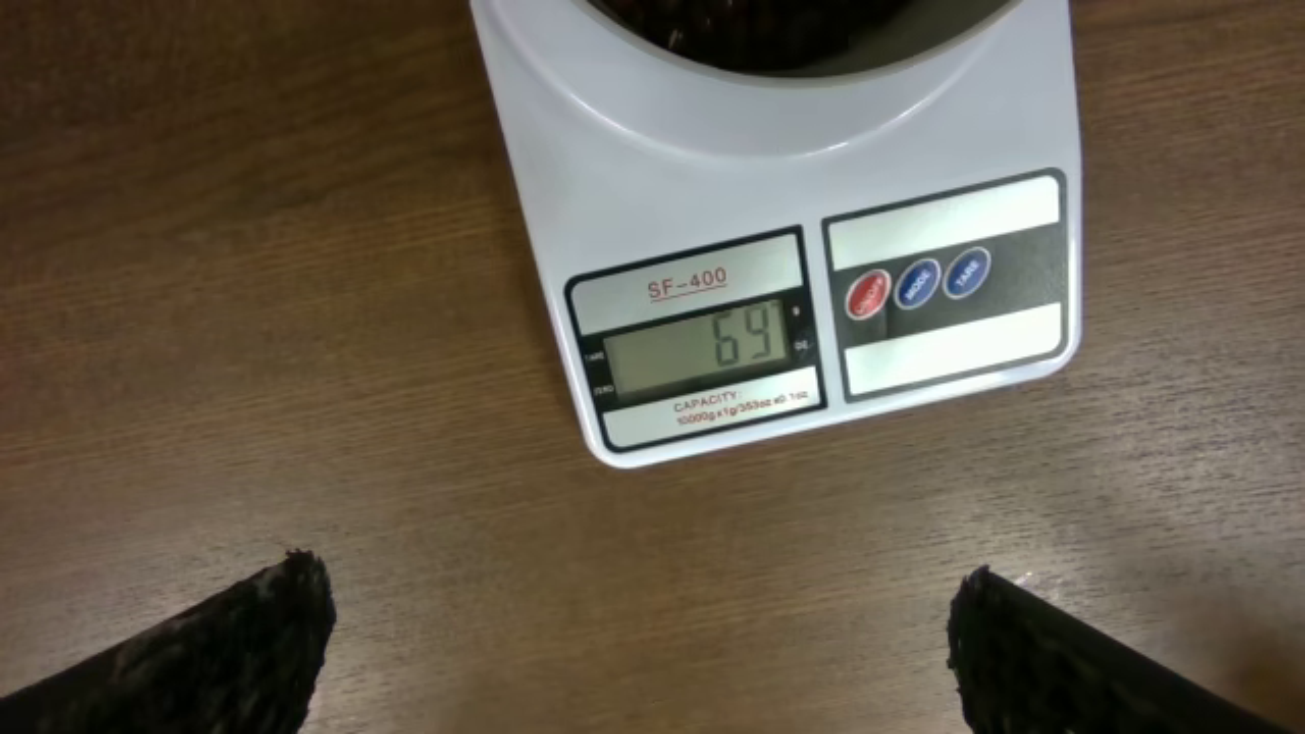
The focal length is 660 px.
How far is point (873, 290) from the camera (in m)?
0.190
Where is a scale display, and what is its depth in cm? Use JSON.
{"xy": [704, 353], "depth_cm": 19.4}
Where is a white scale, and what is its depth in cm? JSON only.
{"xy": [612, 123], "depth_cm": 17.1}
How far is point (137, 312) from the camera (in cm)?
21.0
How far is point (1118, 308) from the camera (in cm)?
21.0
